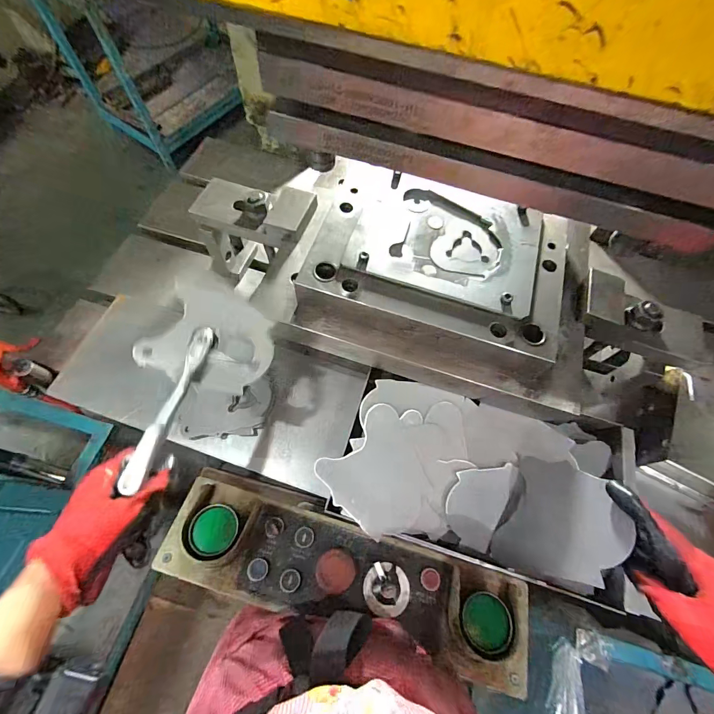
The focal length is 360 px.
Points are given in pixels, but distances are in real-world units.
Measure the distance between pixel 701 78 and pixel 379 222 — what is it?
1.286 ft

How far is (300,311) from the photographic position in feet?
1.577

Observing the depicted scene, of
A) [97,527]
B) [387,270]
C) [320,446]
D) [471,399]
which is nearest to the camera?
[97,527]

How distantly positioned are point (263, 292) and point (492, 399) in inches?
13.52

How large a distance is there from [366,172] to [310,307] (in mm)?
223

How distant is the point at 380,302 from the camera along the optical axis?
0.447m

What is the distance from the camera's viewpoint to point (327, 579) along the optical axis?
1.694 ft

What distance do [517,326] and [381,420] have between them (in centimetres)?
20.7

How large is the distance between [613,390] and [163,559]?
2.507 feet

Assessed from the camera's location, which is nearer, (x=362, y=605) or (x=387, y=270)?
(x=387, y=270)

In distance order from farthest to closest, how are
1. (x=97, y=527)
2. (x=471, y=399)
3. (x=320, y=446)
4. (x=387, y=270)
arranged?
(x=320, y=446) > (x=471, y=399) > (x=387, y=270) > (x=97, y=527)

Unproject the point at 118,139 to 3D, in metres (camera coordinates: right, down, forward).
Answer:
(-1.452, -1.322, 2.219)

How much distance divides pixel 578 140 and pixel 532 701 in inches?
40.28

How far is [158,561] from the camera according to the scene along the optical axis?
1.783ft

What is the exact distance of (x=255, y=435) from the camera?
55.8 centimetres

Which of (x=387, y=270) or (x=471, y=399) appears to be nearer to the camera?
(x=387, y=270)

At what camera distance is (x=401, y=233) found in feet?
1.582

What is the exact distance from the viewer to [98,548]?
29.4cm

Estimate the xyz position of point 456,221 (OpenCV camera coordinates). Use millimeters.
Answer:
(136, -186, 501)

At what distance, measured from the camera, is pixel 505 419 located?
49.5 centimetres

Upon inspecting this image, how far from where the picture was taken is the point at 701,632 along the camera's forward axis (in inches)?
11.03

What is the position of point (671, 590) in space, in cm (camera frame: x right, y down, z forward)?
(26.4, 19.6, 30.6)

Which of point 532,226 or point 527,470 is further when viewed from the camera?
point 532,226
